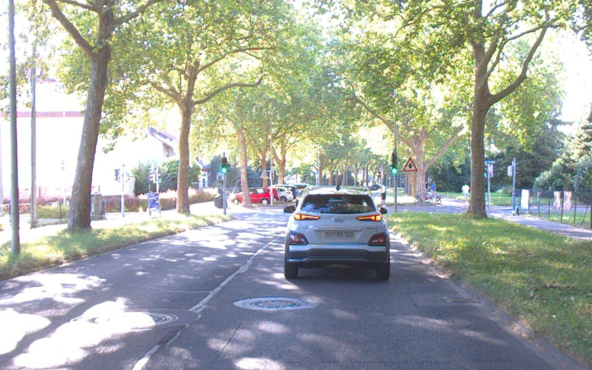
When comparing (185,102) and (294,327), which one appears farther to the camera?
(185,102)

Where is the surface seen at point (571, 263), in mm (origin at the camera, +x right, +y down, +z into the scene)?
(4812, 1306, 13343)

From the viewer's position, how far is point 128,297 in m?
11.4

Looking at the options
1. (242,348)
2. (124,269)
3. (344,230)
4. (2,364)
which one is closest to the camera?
(2,364)

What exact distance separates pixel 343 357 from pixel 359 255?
219 inches

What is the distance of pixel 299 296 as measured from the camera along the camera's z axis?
445 inches

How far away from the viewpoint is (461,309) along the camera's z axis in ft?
33.0

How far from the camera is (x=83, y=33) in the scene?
2969cm

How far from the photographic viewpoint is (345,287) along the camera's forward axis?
1244cm

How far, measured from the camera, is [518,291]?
10.3 meters

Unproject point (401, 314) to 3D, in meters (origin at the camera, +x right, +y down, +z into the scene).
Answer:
(1.34, 1.56, 9.81)

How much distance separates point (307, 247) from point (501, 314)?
13.0 ft

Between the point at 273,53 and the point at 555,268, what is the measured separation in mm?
32407

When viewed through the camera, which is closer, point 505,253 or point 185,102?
point 505,253

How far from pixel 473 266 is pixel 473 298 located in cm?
278

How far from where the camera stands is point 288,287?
12.4 meters

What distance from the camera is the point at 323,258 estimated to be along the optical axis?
41.6 feet

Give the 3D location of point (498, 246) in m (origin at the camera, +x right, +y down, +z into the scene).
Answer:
(4.60, 1.34, 17.54)

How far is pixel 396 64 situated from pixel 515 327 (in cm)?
2792

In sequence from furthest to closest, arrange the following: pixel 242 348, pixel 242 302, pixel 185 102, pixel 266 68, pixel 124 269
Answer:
pixel 185 102
pixel 266 68
pixel 124 269
pixel 242 302
pixel 242 348

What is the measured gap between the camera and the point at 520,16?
84.5ft

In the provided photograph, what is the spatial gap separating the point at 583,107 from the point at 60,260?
68249 millimetres
